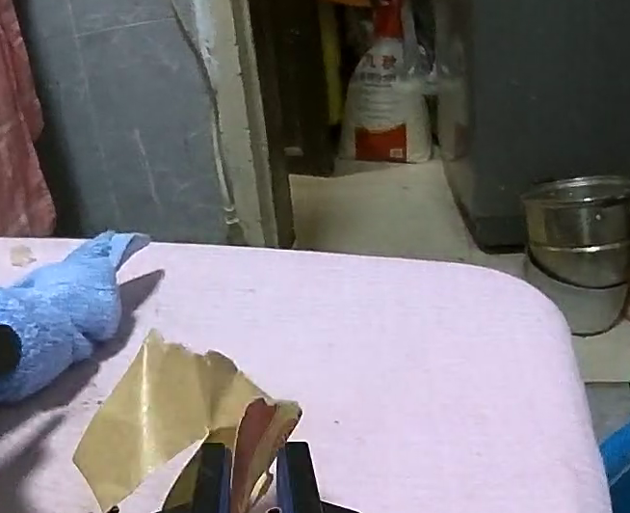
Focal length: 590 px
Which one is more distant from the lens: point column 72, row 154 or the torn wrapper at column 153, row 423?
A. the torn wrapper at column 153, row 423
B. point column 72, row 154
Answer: B. point column 72, row 154
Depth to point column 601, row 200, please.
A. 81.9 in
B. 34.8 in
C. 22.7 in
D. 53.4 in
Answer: B. 34.8 in
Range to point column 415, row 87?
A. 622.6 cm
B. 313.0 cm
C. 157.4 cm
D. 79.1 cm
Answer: C. 157.4 cm
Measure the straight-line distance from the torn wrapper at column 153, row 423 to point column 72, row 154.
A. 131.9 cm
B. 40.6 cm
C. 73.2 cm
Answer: C. 73.2 cm
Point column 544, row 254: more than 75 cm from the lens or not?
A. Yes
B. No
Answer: A. Yes
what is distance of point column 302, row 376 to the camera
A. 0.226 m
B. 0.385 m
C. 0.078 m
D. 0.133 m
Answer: A. 0.226 m
